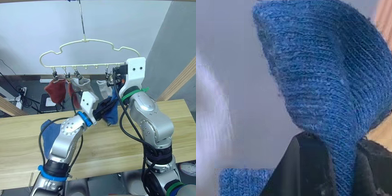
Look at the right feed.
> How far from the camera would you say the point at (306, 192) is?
I'd estimate 2.6 inches.
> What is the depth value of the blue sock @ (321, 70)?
It's about 3.7 inches away.
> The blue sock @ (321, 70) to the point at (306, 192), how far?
I get 1.5 inches.
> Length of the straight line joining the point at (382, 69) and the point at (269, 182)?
~2.1 inches
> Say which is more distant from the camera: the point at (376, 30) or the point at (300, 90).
The point at (376, 30).
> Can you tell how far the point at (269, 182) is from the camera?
Somewhere near 3.1 inches.
